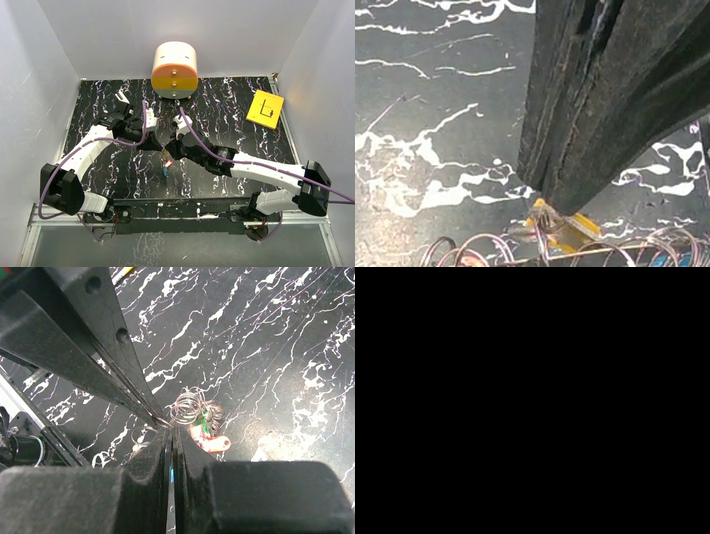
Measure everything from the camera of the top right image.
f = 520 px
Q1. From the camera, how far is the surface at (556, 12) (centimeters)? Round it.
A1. About 11 cm.

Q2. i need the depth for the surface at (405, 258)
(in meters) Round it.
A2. About 0.31 m.

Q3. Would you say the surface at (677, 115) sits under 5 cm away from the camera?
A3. Nope.

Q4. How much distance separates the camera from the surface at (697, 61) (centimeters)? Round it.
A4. About 11 cm.

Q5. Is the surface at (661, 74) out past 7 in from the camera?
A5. Nope.

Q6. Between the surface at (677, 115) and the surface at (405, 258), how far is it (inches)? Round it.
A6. About 9 in.

